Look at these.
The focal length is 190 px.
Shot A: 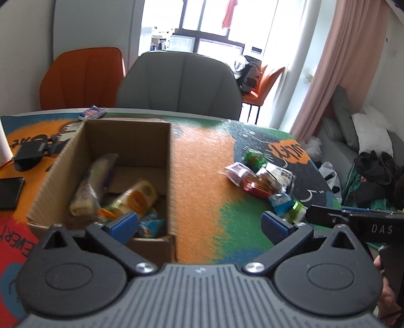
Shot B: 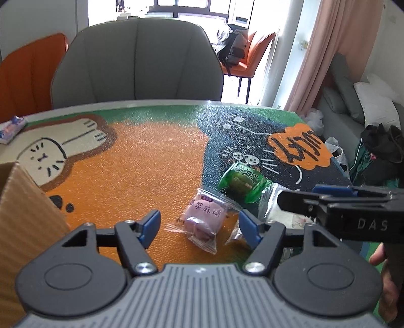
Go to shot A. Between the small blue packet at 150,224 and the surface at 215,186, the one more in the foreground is the small blue packet at 150,224.
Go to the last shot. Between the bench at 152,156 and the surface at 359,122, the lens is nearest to the bench at 152,156.
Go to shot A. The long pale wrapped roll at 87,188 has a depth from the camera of 0.218 m.
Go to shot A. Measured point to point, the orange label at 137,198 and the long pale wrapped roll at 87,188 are 0.073 m apart.
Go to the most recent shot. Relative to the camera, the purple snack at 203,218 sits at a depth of 0.161 m.
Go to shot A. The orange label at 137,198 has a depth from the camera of 0.230 m.
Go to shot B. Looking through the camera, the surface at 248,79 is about 1.729 m away.
